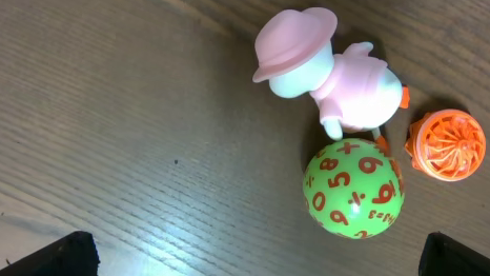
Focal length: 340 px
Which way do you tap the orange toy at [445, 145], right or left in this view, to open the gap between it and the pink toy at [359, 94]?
right
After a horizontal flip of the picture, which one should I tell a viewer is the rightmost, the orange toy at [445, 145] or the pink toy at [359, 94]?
the pink toy
